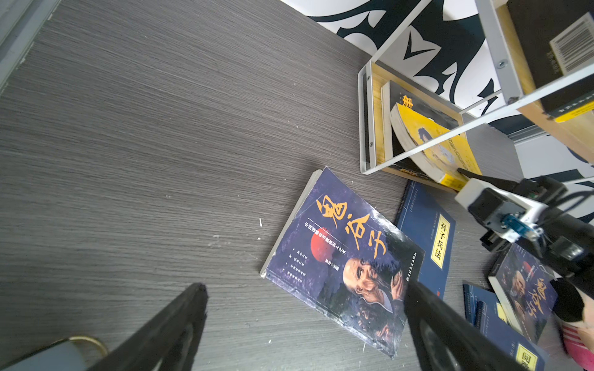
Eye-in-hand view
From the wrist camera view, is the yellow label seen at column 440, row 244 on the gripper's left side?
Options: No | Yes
No
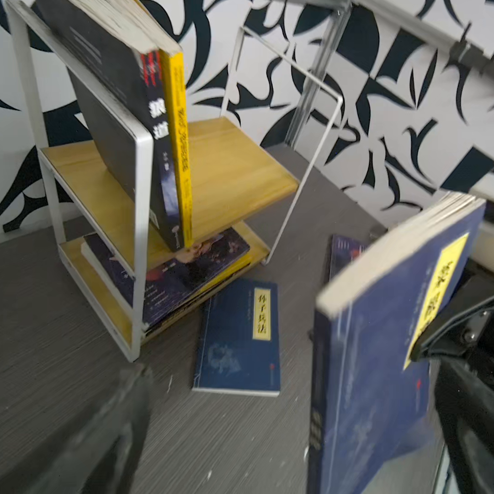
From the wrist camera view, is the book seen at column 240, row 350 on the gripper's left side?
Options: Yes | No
Yes
